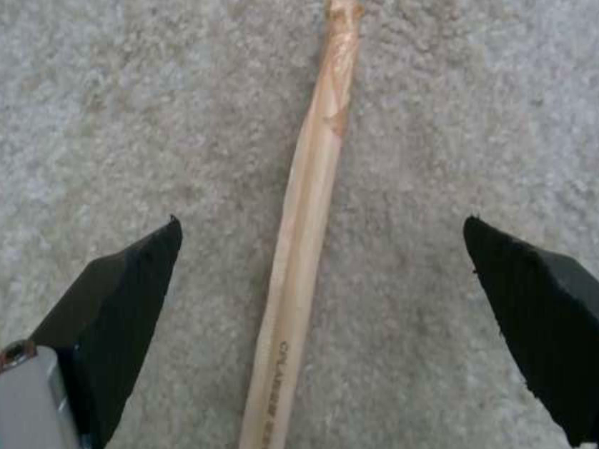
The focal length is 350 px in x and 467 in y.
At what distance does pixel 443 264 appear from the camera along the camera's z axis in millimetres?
136

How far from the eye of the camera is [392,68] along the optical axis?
5.81 inches

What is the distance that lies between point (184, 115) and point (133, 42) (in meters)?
0.035

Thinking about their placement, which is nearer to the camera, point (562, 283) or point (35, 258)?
point (562, 283)

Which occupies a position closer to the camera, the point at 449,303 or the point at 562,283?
the point at 562,283

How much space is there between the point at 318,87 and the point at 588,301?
97 mm

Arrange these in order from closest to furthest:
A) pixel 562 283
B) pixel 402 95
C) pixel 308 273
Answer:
1. pixel 562 283
2. pixel 308 273
3. pixel 402 95

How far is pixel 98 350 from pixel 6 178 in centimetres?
11.4

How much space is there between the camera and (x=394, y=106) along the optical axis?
14.5 cm

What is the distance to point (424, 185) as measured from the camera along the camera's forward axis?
141 mm

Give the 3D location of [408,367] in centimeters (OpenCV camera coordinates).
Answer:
(4.2, 4.1, 13.2)

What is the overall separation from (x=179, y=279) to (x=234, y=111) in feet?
0.188

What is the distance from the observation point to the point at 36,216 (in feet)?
0.468

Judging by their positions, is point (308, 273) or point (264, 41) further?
point (264, 41)

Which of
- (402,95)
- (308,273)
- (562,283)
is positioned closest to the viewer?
(562,283)

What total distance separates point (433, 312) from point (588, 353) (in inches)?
2.39

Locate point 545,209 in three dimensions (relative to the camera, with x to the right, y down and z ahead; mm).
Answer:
(99, -5, 138)

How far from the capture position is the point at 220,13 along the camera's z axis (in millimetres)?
153

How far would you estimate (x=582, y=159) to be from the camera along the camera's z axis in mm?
140

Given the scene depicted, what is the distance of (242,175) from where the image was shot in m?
0.143

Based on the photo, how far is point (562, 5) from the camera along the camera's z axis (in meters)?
0.149

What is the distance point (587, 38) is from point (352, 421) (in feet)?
0.507

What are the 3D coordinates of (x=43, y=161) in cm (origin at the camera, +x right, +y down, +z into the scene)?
(-10.8, -2.0, 14.6)
